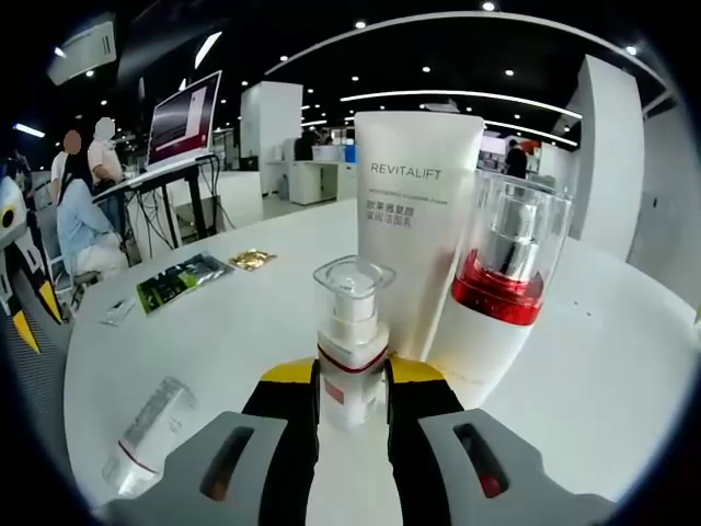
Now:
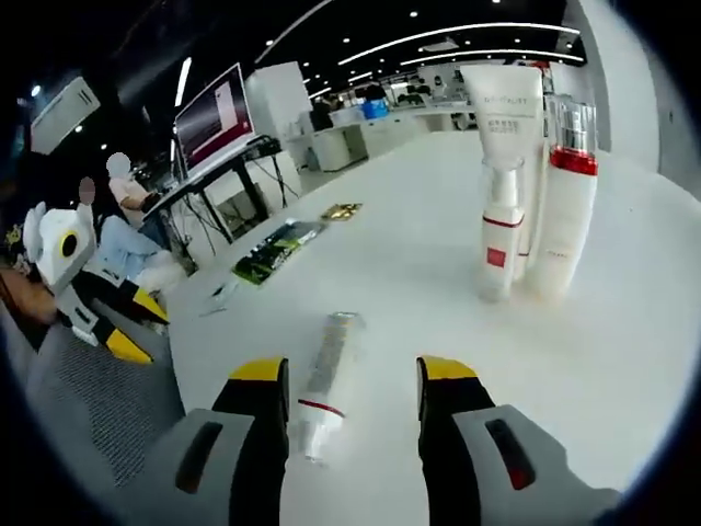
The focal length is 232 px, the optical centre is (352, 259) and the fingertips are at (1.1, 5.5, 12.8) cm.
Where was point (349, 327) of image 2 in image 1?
[173, 398]
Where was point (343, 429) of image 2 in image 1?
[153, 481]
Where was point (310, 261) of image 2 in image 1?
[198, 305]
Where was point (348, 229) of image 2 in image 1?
[248, 281]
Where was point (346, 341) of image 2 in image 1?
[164, 410]
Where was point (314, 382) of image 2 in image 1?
[131, 433]
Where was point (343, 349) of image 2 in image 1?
[159, 416]
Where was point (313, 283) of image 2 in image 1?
[186, 332]
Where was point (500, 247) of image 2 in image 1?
[337, 385]
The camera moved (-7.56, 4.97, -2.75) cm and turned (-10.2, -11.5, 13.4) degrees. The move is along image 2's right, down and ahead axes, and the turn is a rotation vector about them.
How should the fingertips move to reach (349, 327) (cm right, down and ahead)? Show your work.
Match in image 1: (173, 398)
Lens distortion: too large to triangulate
Depth ≈ 17.9 cm
Right of the camera ≈ -0.2 cm
Down from the camera ≈ 5.4 cm
From the fingertips = (right, down, depth) − fingertips = (-0.2, 5.4, 17.9) − (1.1, 5.5, 12.8) = (-1.3, -0.1, 5.1) cm
Between the fingers? no
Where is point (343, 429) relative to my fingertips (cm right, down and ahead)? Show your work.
Match in image 1: (153, 481)
Lens distortion: too large to triangulate
Depth ≈ 13.0 cm
Right of the camera ≈ -0.6 cm
Down from the camera ≈ 11.9 cm
From the fingertips = (right, down, depth) − fingertips = (-0.6, 11.9, 13.0) − (1.1, 5.5, 12.8) = (-1.7, 6.4, 0.2) cm
Between the fingers? no
